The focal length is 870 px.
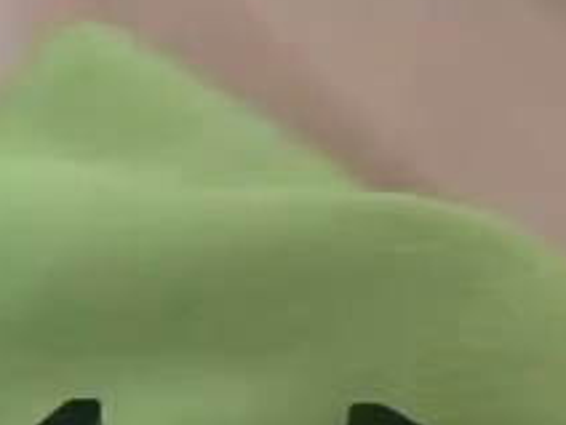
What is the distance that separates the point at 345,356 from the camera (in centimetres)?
12.6

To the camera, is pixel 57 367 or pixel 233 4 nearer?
pixel 57 367

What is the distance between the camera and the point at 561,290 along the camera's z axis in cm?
12.4

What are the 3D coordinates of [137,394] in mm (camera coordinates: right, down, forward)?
(-22, 28, 129)

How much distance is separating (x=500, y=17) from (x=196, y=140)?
7.6 centimetres

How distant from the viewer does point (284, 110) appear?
0.18 metres

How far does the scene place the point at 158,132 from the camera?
0.16 meters

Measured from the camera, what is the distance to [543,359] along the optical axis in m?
0.12

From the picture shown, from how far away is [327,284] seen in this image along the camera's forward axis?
0.13 meters

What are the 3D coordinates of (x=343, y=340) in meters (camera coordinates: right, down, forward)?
(0.008, 0.019, 0.127)

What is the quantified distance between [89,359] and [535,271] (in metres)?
0.07

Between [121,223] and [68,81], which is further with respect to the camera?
[68,81]

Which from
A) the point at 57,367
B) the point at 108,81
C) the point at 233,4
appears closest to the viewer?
the point at 57,367

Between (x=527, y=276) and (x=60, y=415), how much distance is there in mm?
68

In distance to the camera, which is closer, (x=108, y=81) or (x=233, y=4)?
(x=108, y=81)

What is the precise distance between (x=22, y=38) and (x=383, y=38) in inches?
3.14

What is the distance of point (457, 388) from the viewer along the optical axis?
0.393ft

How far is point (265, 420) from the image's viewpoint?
12.5 centimetres

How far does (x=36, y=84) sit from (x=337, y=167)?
2.43 inches

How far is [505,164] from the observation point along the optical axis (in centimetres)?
17.3

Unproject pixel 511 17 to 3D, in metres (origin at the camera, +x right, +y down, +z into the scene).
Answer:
(0.047, -0.041, 0.197)

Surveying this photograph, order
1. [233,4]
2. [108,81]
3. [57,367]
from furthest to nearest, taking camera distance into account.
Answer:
[233,4] > [108,81] > [57,367]

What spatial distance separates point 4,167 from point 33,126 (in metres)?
0.01
